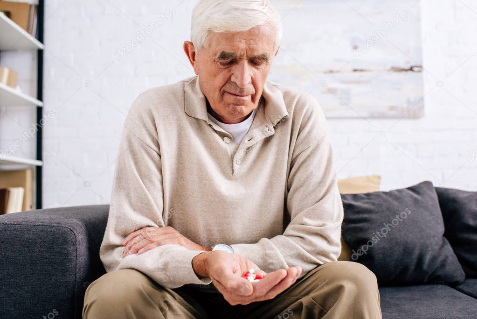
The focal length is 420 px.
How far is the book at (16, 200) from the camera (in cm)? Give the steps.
Edges: (16, 187), (14, 213)
Actual size ~ 13.2 cm
Size in the image = sqrt((16 - 14)**2 + (213 - 187)**2) = 26 px
Distance = focal length * actual size / size in the image = 420 * 13.2 / 26 = 213.2 cm
